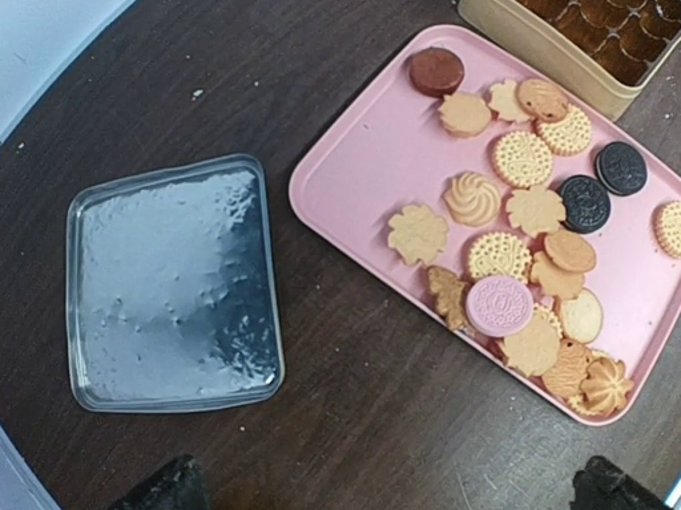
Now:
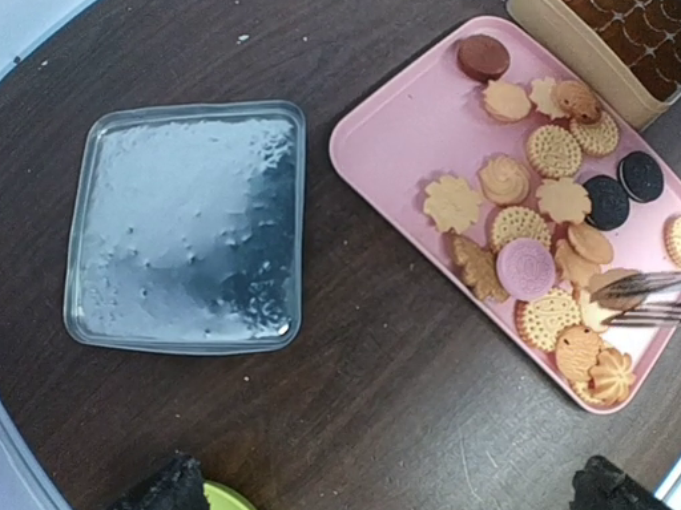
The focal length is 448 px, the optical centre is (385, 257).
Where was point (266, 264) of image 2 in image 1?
[245, 319]
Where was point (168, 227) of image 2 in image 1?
[151, 294]
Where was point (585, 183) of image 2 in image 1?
[559, 188]
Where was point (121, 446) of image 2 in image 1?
hidden
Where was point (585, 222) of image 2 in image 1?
[563, 228]
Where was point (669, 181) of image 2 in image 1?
[653, 167]
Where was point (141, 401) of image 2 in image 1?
[152, 458]
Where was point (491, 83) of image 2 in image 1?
[446, 97]
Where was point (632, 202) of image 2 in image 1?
[613, 198]
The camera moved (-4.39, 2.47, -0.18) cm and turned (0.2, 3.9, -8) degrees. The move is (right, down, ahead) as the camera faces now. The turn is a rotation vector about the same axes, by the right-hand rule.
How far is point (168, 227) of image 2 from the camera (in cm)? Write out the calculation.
Match in image 1: (151, 294)
Lens distortion: too large to triangulate
Depth by eye ≈ 30.2 cm
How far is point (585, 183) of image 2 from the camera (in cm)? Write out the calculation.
Match in image 1: (559, 188)
Lens distortion: too large to triangulate
Depth by eye ≈ 33.2 cm
